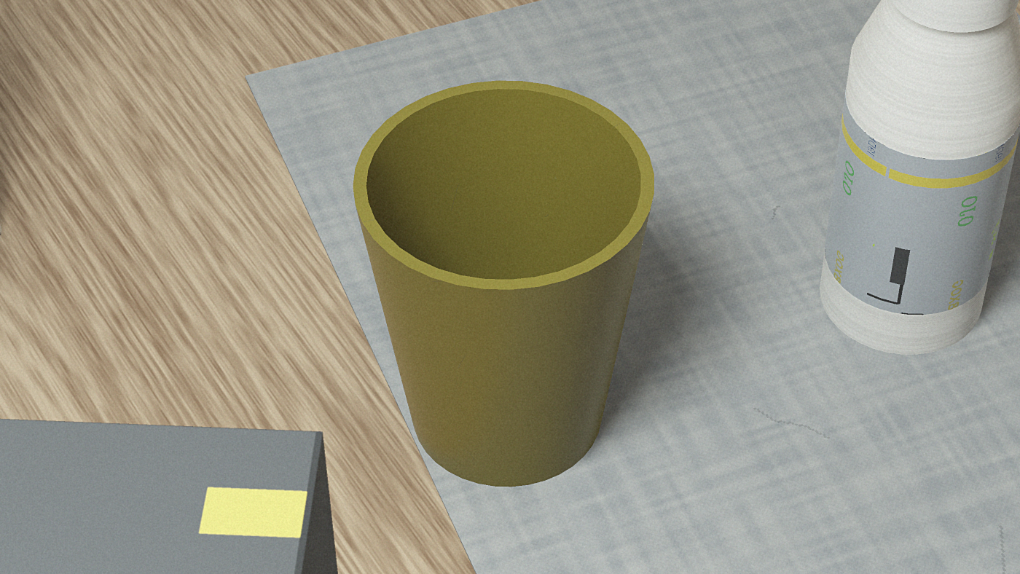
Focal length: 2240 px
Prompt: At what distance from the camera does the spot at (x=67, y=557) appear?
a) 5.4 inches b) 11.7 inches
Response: b

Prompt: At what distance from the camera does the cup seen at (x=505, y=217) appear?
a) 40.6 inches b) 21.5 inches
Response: b

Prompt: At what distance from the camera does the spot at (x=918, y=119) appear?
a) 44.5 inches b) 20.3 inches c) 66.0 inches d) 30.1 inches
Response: b

